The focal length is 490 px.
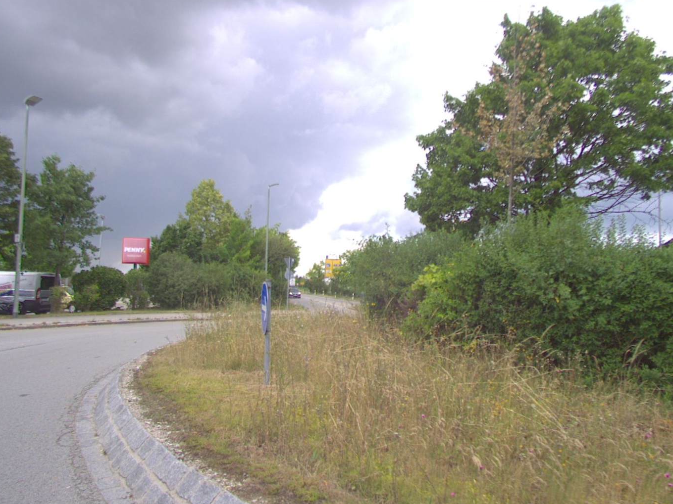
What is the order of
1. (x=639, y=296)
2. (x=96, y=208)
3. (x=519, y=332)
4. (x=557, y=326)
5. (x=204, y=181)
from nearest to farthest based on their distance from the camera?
(x=639, y=296) → (x=557, y=326) → (x=519, y=332) → (x=96, y=208) → (x=204, y=181)

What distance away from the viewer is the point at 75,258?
2267 centimetres

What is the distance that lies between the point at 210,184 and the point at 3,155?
18188mm

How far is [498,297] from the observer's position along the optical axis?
5751 millimetres

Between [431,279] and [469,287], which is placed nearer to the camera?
[469,287]

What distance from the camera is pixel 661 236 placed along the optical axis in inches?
190

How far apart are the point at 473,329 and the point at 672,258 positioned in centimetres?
220

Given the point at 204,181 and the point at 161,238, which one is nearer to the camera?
the point at 161,238

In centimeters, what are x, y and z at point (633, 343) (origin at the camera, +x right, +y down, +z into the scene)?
(299, 89, 502)

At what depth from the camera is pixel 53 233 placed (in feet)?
72.4

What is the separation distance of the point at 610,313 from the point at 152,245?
1245 inches

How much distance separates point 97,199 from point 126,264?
630cm

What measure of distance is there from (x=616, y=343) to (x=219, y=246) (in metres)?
32.6

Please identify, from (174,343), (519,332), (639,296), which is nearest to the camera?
(639,296)

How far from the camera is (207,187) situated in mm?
36980

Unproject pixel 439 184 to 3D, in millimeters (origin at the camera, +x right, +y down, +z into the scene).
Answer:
(2916, -1855, 14085)

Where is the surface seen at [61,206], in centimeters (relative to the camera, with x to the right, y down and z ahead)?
(-1310, -210, 2328)

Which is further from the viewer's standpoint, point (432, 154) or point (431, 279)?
point (432, 154)

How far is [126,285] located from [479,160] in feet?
64.7

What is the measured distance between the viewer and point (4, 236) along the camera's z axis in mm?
20513

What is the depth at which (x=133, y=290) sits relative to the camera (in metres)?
27.3

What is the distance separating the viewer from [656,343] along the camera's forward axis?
466 cm

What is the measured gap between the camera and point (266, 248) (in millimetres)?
39812
